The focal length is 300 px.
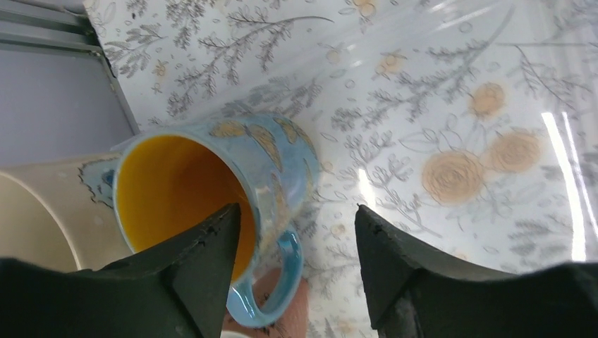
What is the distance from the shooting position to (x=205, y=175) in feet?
0.662

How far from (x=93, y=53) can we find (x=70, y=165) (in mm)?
205

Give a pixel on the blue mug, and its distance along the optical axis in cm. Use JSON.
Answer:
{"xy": [275, 161], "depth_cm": 16.2}

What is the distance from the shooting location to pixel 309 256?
0.267 meters

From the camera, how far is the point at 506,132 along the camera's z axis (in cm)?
19.7

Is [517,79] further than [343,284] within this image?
No

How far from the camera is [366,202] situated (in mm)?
238

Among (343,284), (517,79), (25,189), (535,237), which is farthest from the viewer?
(343,284)

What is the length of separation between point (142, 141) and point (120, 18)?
7.40 inches

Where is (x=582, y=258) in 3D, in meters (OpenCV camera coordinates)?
(0.190, 0.059, 0.203)

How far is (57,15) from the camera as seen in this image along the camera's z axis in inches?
10.79

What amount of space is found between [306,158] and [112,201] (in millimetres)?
118

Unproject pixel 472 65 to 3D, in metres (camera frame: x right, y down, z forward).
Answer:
(0.110, -0.069, 0.193)

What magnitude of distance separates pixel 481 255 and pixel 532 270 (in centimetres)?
3.4

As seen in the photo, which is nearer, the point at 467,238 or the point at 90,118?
the point at 467,238

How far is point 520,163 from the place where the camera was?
0.199m

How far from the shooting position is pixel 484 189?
0.210m

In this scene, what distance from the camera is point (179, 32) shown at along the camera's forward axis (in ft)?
0.814

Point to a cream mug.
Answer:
(42, 218)
